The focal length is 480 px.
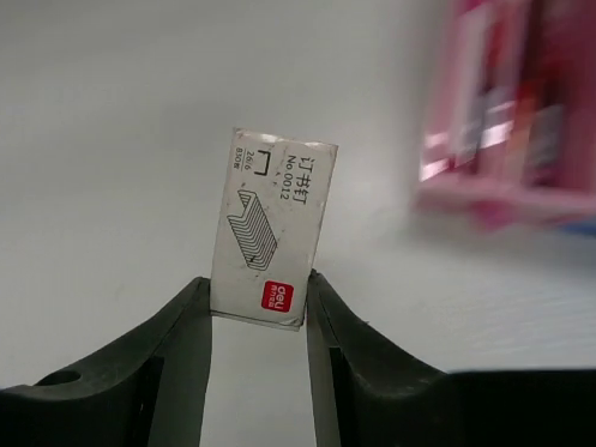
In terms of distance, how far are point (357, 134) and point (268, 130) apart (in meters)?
0.056

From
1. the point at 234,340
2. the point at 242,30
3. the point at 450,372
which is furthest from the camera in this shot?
the point at 242,30

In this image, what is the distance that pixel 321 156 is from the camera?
12.9 cm

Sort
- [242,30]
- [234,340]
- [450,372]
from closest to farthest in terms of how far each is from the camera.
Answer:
[450,372] < [234,340] < [242,30]

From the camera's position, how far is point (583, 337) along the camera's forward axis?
25.6 centimetres

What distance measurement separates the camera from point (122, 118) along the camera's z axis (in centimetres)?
31.7

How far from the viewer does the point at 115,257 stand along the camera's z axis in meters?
0.306

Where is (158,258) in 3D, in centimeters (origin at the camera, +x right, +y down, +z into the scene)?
(-8.9, 2.2, 30.1)

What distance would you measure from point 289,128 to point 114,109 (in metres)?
0.124

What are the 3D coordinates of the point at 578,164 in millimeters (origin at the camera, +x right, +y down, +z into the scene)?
(125, -26, 216)

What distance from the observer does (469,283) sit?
269 millimetres

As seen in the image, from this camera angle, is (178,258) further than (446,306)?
Yes

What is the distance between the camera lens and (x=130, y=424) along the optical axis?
0.218ft

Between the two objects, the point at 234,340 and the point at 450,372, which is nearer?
the point at 450,372

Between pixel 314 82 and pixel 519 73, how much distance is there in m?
0.117

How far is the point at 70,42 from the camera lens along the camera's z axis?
13.03 inches

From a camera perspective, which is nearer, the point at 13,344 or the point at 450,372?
the point at 450,372

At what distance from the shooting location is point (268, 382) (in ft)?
0.921

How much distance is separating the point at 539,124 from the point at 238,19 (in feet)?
0.640

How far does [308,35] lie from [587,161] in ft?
0.579

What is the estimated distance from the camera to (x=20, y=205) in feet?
1.058

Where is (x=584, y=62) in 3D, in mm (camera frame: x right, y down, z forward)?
(135, -76, 227)

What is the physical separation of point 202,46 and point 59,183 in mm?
136
